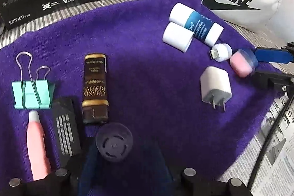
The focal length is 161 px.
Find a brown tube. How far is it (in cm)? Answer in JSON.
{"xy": [95, 86], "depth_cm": 14.2}
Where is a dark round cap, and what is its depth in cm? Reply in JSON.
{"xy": [114, 142], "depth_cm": 11.5}
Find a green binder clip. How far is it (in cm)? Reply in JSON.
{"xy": [33, 94], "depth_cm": 13.1}
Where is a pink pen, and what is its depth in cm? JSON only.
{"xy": [38, 144], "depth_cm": 11.2}
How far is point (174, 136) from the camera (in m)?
0.133
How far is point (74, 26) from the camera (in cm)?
16.7
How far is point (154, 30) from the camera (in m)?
0.203
